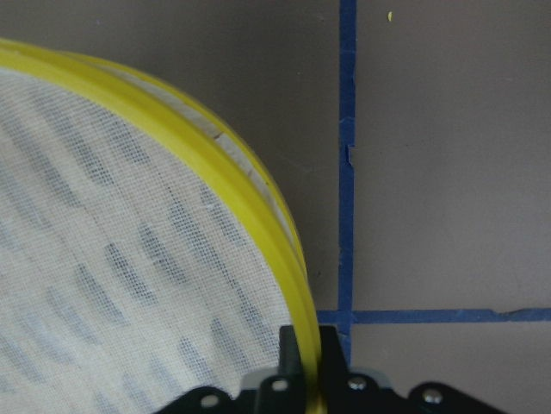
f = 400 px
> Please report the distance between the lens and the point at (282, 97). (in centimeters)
25.4 cm
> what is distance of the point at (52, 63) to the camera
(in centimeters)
10.8 cm
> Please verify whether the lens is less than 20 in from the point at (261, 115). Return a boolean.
true
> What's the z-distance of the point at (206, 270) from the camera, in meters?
0.158 m
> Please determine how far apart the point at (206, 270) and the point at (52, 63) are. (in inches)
3.4 in
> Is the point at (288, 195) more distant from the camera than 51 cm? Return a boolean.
false
